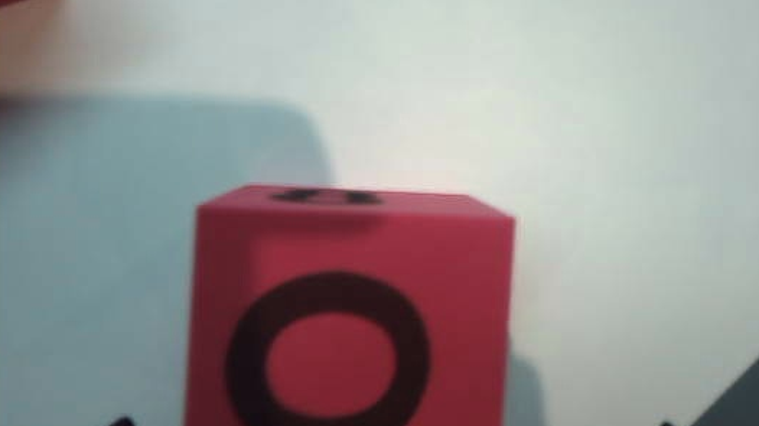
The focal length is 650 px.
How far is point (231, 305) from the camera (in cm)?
10.0
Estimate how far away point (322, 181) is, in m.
0.151
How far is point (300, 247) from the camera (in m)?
0.101
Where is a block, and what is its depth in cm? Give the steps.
Pixel: (348, 325)
Endpoints: (189, 353), (503, 369)
Size in pixels = √((503 − 189)² + (369 − 353)²) = 314 px
Real size ≈ 4.9 cm
Distance from the camera = focal length × real size ÷ size in pixels = 650 × 4.9 ÷ 314 = 10.1 cm
